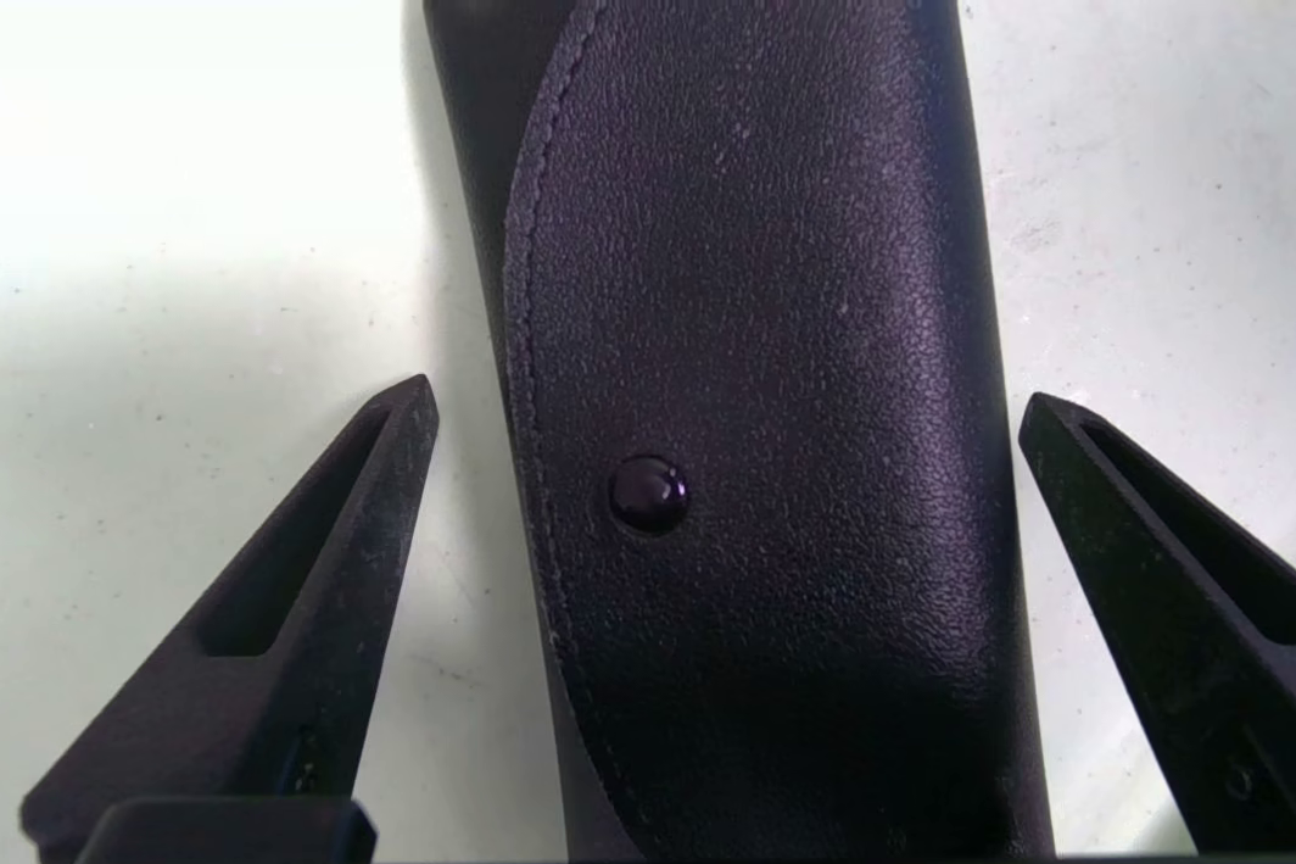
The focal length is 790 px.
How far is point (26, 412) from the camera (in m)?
0.115
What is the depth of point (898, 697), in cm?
8.7
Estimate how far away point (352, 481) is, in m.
0.094
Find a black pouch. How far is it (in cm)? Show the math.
Pixel: (771, 305)
Edges: (514, 452), (1004, 396)
Span in pixels = √((1004 − 514)² + (452 − 396)²) = 493 px
Actual span ≈ 5.6 cm
Depth = focal length × actual span ÷ span in pixels = 790 × 5.6 ÷ 493 = 9.0 cm
